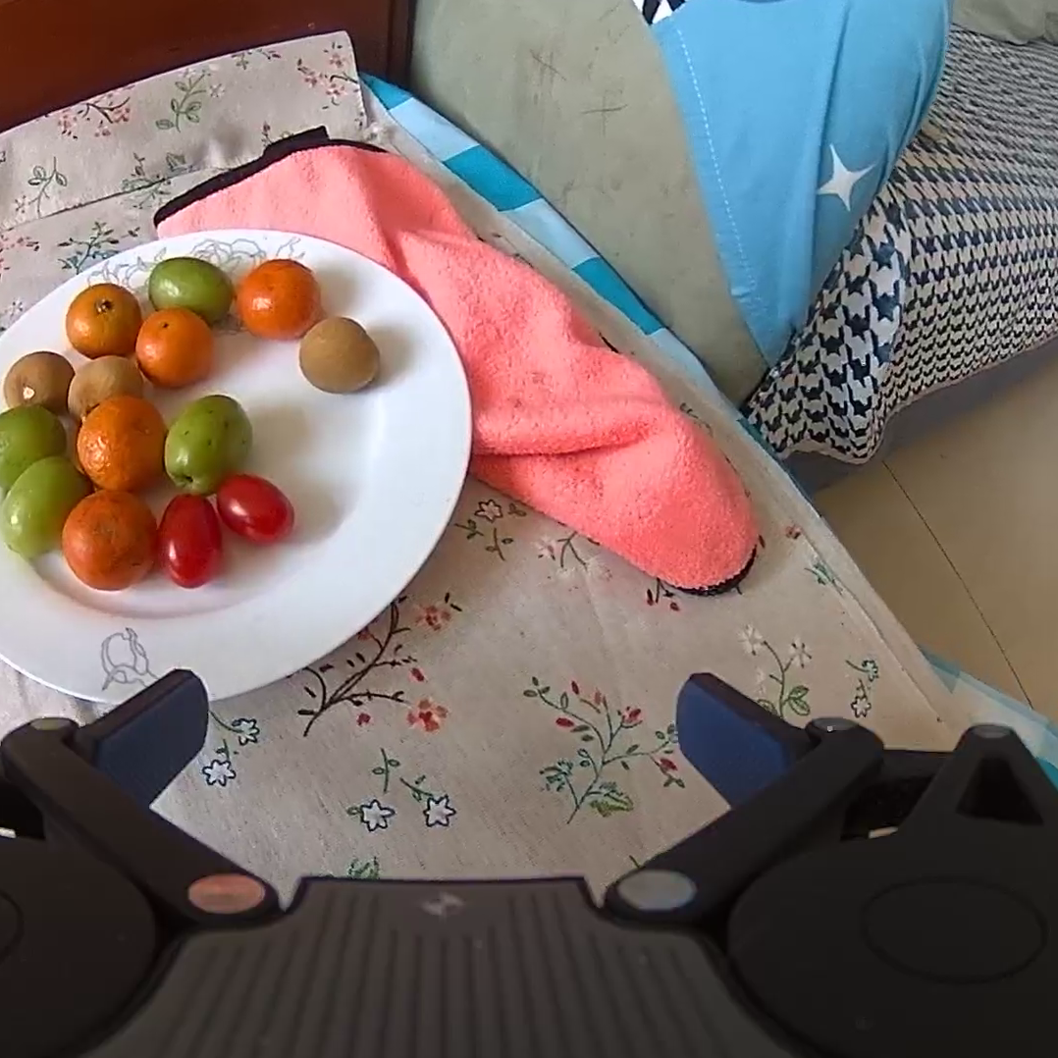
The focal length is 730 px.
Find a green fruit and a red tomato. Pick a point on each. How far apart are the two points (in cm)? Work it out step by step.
Green fruit: pixel (207, 438), depth ≈ 22.5 cm
Red tomato: pixel (251, 504), depth ≈ 22.2 cm
Offset in the image plane ≈ 2.7 cm
Depth offset = 22.5 − 22.2 = 0.3 cm
Straight-line distance = √(offset in the image plane² + depth offset²) = √(2.7² + 0.3²) = 2.7 cm
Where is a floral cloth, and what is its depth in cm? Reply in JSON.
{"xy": [497, 730], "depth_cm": 21.9}
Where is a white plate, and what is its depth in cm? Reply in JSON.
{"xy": [371, 469], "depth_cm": 24.5}
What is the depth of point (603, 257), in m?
0.354
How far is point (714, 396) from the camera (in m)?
0.300
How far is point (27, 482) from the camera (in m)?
0.214
